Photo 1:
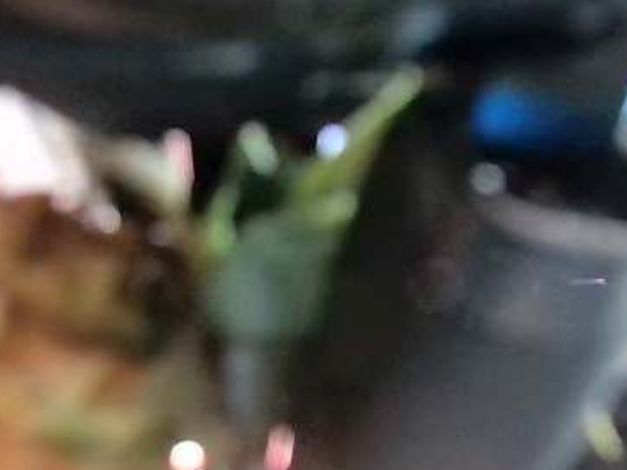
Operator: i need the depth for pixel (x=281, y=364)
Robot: Approx. 2.6 inches.
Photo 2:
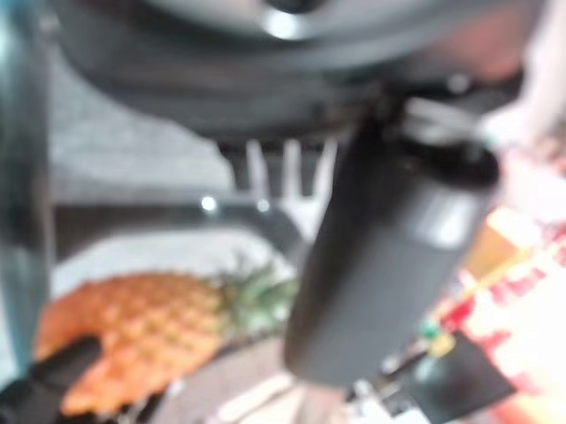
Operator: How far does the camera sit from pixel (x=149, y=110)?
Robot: Approx. 2.6 inches.
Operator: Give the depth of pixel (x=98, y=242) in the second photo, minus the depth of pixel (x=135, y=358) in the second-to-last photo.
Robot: 6.2 inches.
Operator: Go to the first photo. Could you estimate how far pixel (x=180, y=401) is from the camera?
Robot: Approx. 2.8 inches.
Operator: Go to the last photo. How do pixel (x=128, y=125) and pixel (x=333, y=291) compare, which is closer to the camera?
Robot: Pixel (x=333, y=291).
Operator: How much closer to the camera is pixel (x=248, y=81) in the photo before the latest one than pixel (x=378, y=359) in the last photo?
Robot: 0.9 inches.
